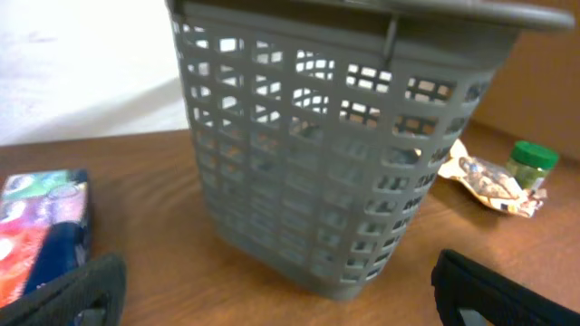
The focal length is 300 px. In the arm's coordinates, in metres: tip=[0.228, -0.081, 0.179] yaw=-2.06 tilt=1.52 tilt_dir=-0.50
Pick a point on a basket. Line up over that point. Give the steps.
Basket: pixel (304, 204)
Going straight down, the gripper lands: below the image
Error right in the image ≈ 0.022 m
Error up in the image ≈ 0.132 m
Image right, in the arm's axes = (cos(yaw), sin(yaw)) = (cos(-2.06), sin(-2.06)) = (-0.470, -0.883)
Image up, in the arm's axes = (-sin(yaw), cos(yaw)) = (0.883, -0.470)
Move = error right × image right + error up × image up = 0.022 × (-0.470, -0.883) + 0.132 × (0.883, -0.470) = (0.106, -0.081) m
Target = tip + move = (0.228, -0.081) + (0.106, -0.081) = (0.334, -0.162) m
Distance to move = √(0.106² + (-0.081)²) = 0.133 m
Lined up before the move (within 0.02 m)? 0.133 ≥ 0.02, so no
